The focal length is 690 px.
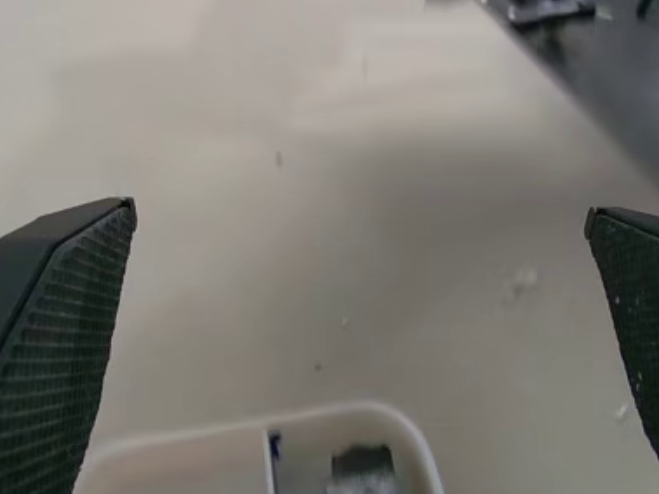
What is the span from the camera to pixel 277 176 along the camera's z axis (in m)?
0.27

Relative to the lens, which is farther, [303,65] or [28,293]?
[303,65]

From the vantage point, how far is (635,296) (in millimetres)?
93

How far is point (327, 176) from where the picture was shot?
0.880ft

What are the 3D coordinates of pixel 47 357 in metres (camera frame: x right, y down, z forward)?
(-0.029, 0.011, 0.072)

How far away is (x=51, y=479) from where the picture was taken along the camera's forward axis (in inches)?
2.89

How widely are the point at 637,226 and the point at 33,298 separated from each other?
2.99 inches

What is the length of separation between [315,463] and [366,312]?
0.170 feet

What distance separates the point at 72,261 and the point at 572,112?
25.8 cm

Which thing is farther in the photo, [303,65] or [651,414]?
[303,65]

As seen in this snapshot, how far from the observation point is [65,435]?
0.08 meters

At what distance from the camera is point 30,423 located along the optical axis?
0.07 m

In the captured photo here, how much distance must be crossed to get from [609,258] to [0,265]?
0.268 feet

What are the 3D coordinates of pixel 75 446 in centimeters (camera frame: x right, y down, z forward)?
(-2.9, 2.3, 8.0)

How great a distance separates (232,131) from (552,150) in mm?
133

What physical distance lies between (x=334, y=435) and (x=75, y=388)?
0.12 metres

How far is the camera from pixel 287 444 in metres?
0.18

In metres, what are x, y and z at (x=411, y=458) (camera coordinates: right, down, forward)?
(0.021, 0.054, 0.180)

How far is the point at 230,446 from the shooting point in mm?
182

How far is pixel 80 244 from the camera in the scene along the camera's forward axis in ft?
0.27
